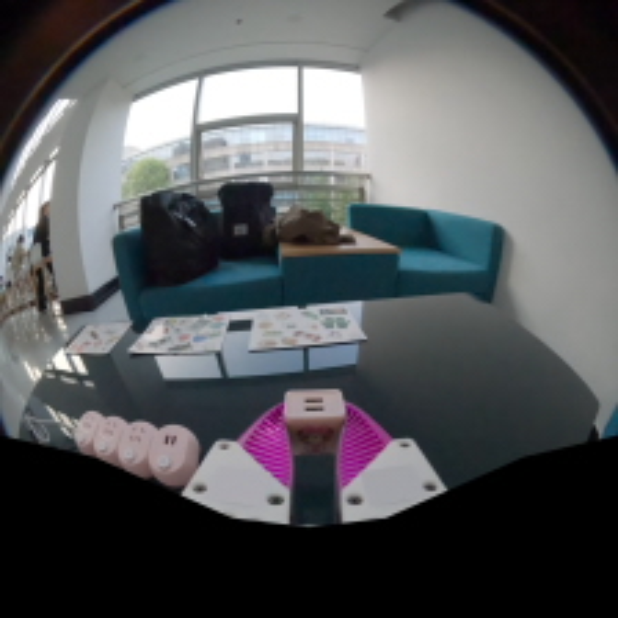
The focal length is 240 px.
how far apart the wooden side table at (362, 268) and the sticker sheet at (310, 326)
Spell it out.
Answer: Four hundred ninety-four millimetres.
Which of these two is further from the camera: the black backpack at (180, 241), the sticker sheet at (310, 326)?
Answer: The black backpack.
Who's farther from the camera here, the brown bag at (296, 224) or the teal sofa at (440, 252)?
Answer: The teal sofa.
